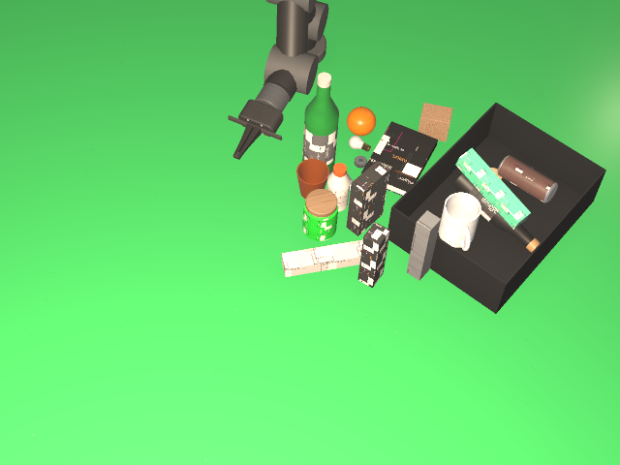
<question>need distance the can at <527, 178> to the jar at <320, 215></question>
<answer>0.49 metres</answer>
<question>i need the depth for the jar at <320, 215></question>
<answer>2.49 metres</answer>
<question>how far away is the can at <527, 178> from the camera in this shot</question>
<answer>2.60 metres</answer>
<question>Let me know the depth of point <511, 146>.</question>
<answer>2.72 metres</answer>
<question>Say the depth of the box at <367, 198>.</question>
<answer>2.48 metres</answer>
